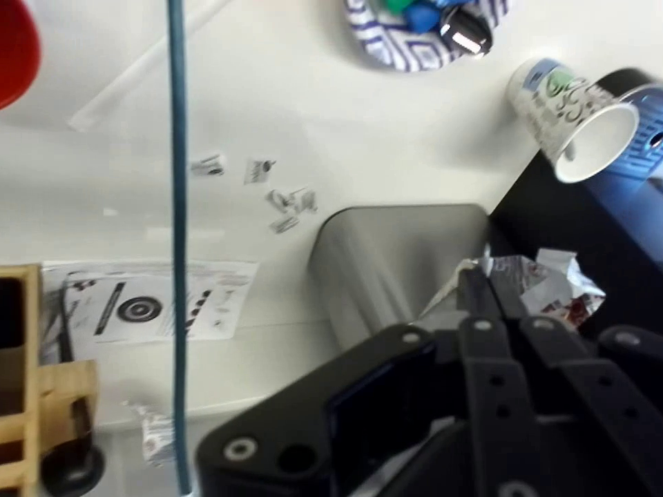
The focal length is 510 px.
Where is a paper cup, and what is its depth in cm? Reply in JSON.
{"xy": [580, 121], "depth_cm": 45.1}
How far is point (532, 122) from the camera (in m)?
0.497
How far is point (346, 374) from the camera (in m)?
0.105
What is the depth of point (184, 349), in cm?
36.3
